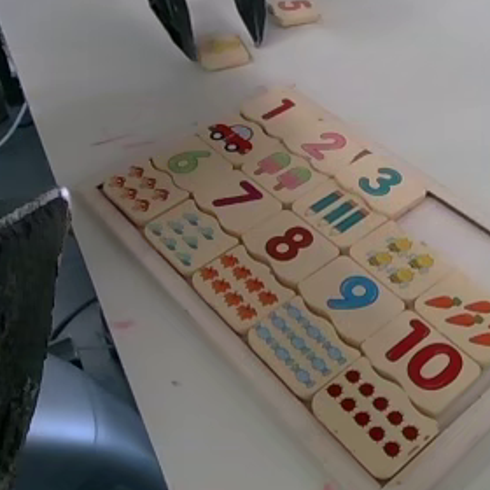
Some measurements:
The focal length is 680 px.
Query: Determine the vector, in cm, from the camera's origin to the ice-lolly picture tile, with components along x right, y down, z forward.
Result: (2.0, 6.5, 25.3)
